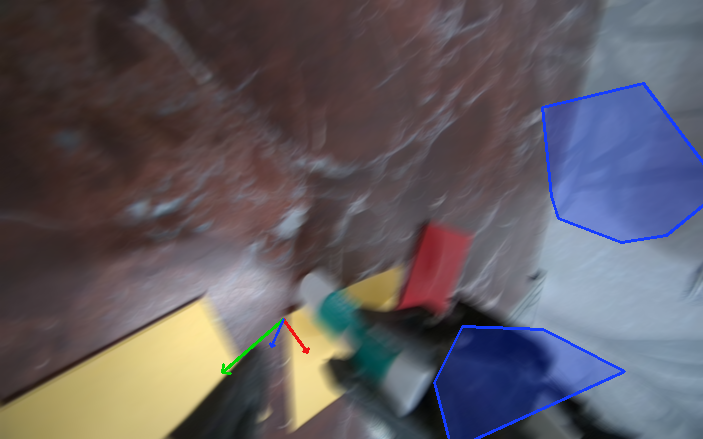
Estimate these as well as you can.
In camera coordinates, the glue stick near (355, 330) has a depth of 130 millimetres.
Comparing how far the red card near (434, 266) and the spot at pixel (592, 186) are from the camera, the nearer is the red card near (434, 266).
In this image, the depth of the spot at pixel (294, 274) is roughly 162 millimetres.
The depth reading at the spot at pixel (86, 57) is 85 millimetres.
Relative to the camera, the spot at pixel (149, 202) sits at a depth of 106 millimetres.
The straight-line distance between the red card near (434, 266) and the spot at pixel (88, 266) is 252 millimetres.
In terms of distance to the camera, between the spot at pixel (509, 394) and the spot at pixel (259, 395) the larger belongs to the spot at pixel (509, 394).
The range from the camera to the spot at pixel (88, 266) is 99 millimetres.
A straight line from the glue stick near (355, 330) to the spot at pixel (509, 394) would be 79 millimetres long.
